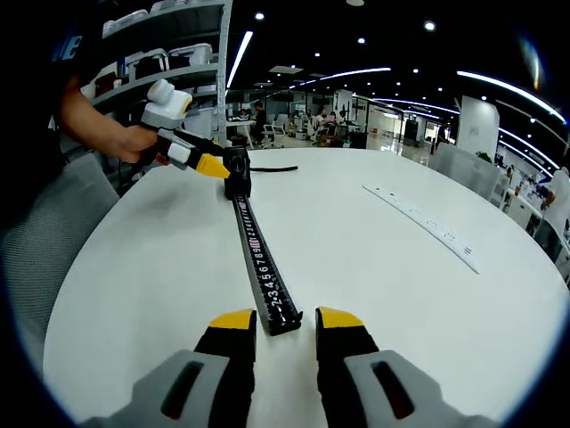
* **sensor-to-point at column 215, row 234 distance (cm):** 23.2
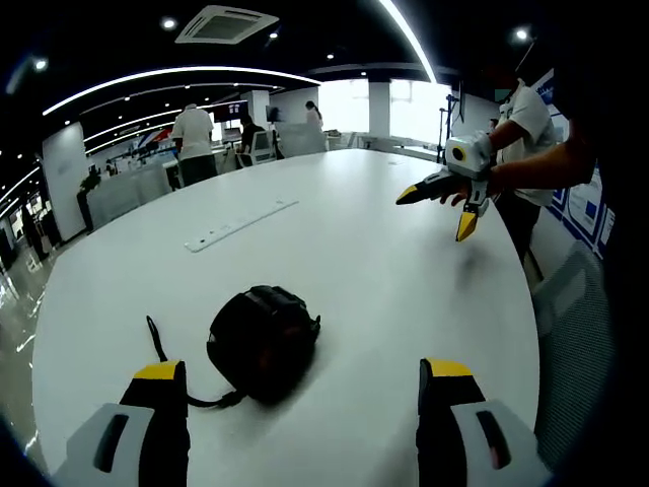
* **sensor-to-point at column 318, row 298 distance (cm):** 26.1
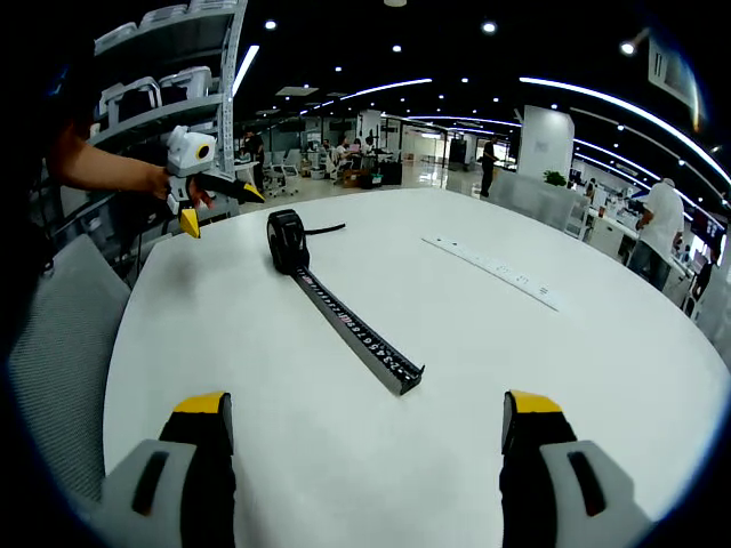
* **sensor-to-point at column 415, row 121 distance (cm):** 505.0
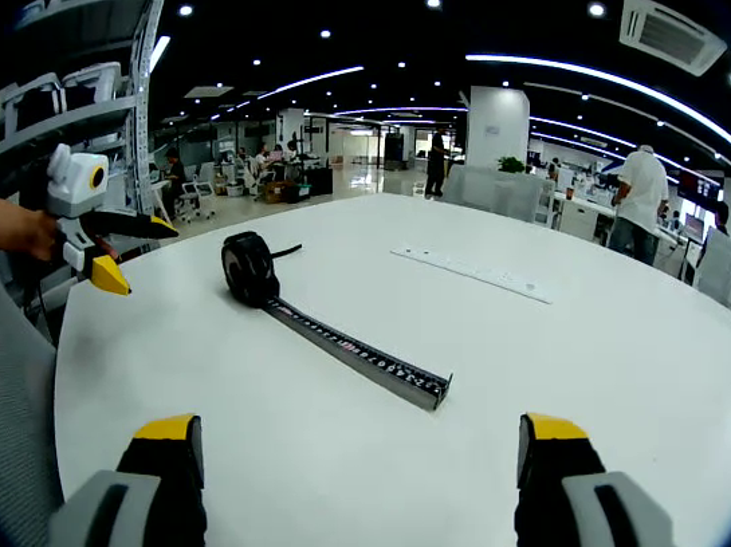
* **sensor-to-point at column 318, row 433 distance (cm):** 18.4
